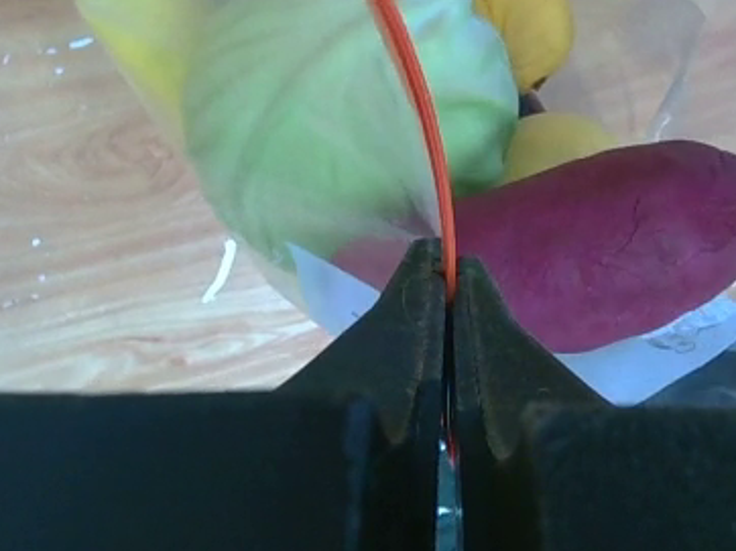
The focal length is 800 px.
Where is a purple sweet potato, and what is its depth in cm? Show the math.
Position in the image: (608, 245)
Edges: (595, 154), (653, 328)
Span in the image = √((653 - 595)² + (328 - 154)²) = 183 px
Physical span ≈ 4.5 cm
Depth = focal length × physical span / span in the image = 800 × 4.5 / 183 = 19.7 cm
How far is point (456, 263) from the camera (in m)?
0.137
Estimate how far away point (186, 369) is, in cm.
34.0
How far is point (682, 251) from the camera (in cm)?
18.8
